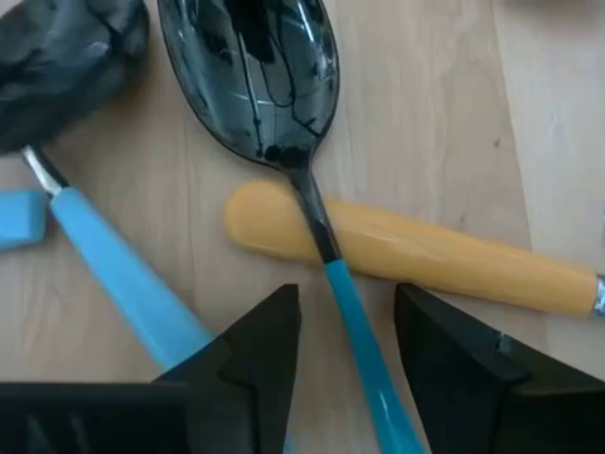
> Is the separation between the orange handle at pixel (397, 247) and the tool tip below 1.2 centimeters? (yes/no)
No
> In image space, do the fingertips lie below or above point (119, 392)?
Above
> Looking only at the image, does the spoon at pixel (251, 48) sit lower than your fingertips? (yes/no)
No
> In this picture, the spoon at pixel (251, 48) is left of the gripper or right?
left
